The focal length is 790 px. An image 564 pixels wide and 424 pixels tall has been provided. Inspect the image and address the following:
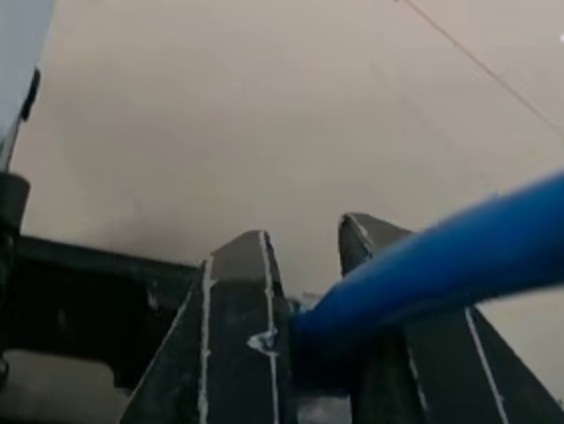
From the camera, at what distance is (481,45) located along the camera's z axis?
27.0 centimetres

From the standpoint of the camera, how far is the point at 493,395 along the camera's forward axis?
0.07 metres

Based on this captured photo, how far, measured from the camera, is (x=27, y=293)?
5.03 inches

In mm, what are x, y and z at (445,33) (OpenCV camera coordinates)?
(55, -61, 270)

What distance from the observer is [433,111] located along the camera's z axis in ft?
0.78

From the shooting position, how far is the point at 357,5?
26.9 cm

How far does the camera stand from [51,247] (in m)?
0.13

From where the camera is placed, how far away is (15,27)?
8.2 centimetres

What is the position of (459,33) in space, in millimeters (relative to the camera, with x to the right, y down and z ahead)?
(60, -62, 272)

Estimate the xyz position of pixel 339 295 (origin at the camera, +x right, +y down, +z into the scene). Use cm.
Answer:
(0.5, 0.7, 7.3)

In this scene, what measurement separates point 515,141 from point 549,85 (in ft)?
0.13

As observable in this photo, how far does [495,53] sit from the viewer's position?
26.9 cm

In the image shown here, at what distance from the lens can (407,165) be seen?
0.709ft
